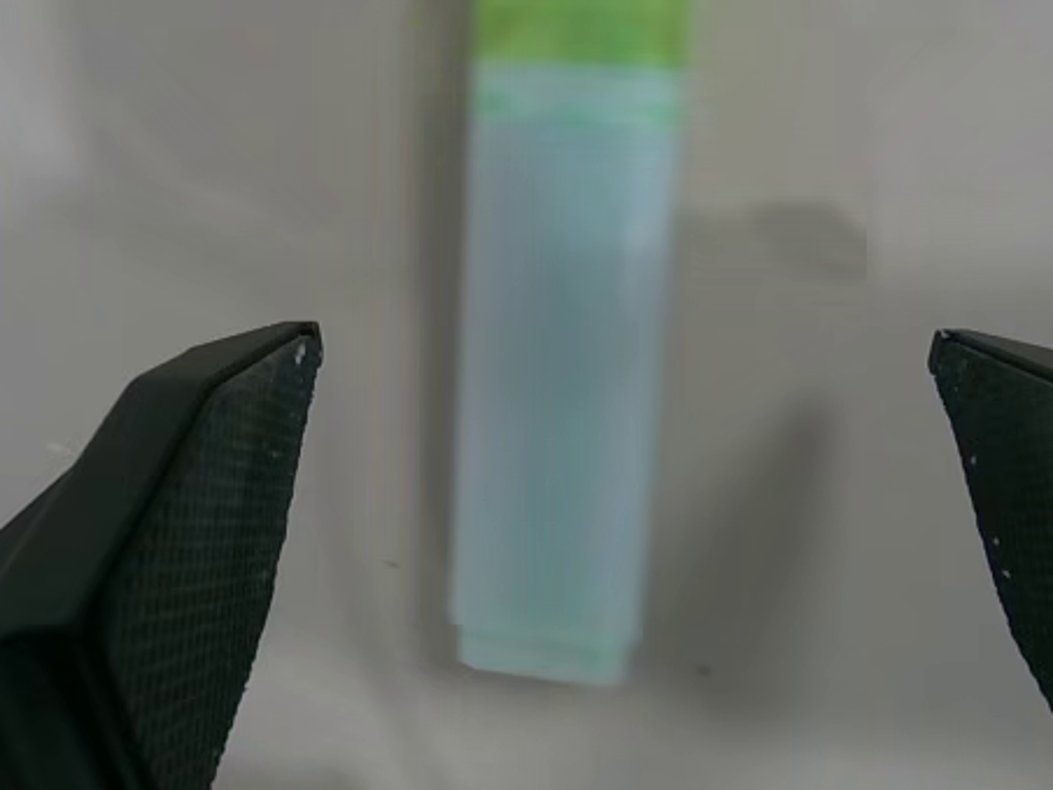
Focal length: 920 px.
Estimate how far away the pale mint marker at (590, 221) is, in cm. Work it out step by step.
Actual size ≈ 2.5 cm
Opposite edges: (466, 216), (673, 225)
Size in pixels = √((673 - 466)² + (225 - 216)²) = 207 px
Depth = focal length · actual size / size in pixels = 920 · 2.5 / 207 = 11.1 cm
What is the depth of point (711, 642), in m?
0.12
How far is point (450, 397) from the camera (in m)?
0.13
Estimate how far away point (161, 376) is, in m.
0.08
